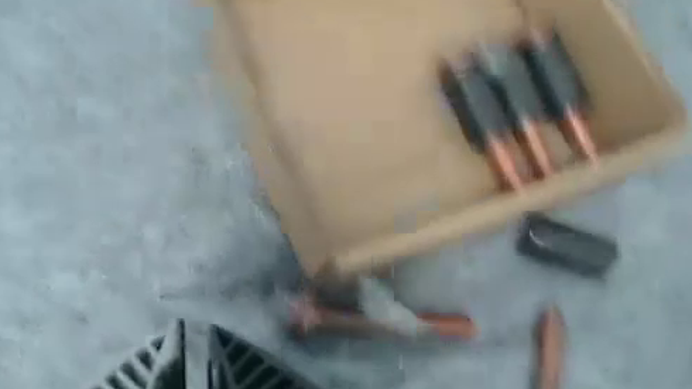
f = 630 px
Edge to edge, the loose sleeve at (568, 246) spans 18 mm.
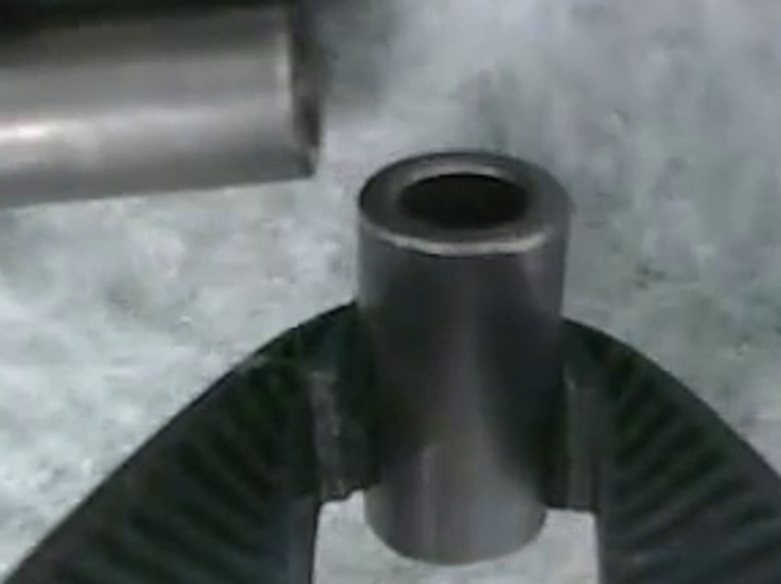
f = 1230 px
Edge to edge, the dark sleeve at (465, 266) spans 16 mm.
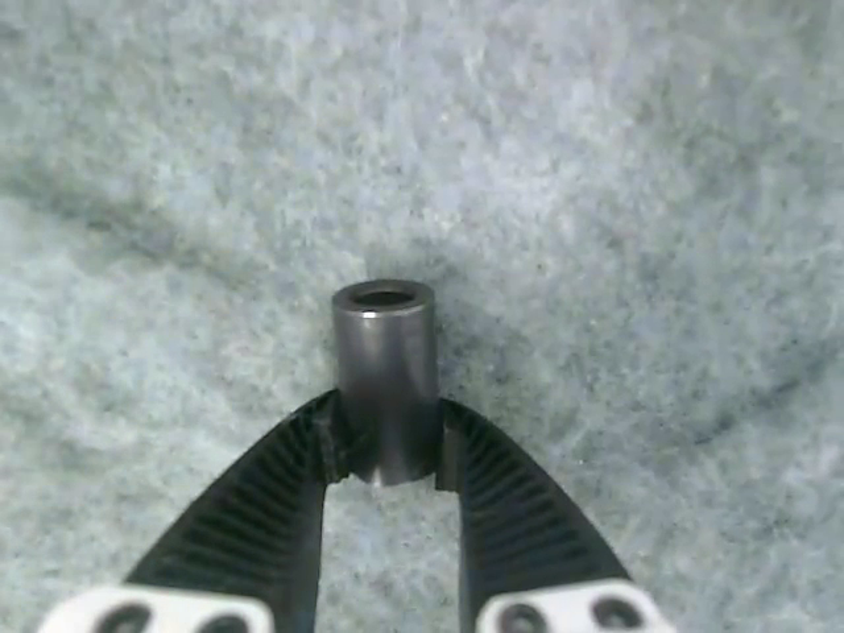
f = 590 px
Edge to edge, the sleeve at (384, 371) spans 18 mm.
